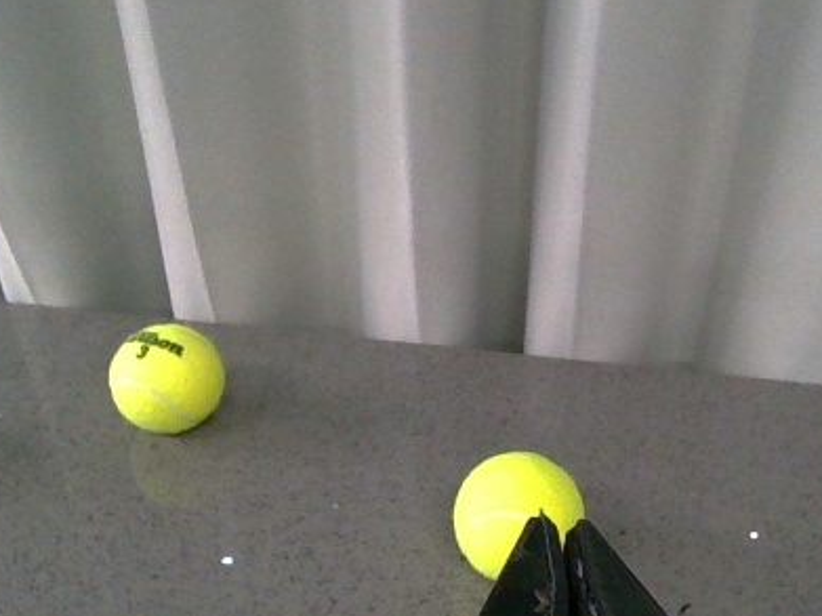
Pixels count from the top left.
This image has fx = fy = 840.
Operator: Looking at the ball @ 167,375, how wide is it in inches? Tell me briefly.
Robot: The ball @ 167,375 is approximately 2.6 inches in width.
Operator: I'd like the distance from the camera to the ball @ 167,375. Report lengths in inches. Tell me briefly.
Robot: Seen from the camera, the ball @ 167,375 lies at a depth of 19.8 inches.
